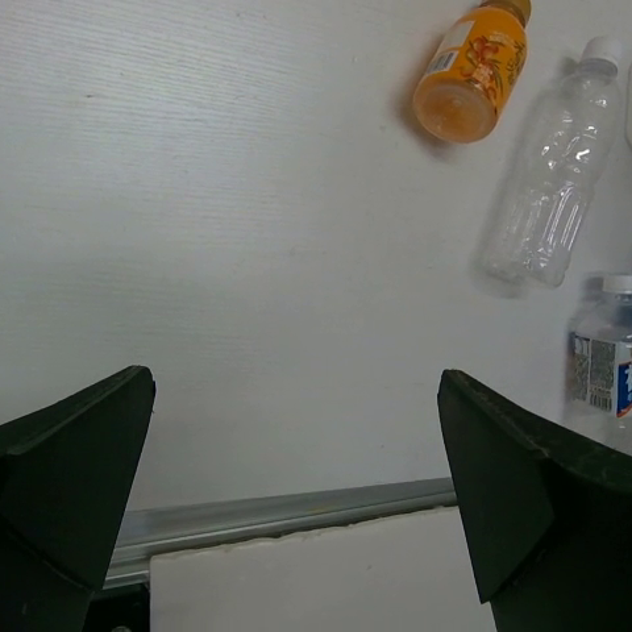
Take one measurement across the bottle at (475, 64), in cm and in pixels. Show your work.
True span ≈ 6.0 cm
Edges: (439, 46), (514, 84)
Apparent span = √((514 - 439)² + (84 - 46)²) = 84 px
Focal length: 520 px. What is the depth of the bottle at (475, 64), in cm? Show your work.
Depth = focal length · true span / apparent span = 520 · 6.0 / 84 = 37.1 cm
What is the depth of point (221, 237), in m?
0.38
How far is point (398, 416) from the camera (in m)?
0.46
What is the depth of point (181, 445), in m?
0.40
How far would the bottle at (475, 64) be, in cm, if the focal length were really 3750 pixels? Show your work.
Depth = focal length · true span / apparent span = 3750 · 6.0 / 84 = 267.9 cm
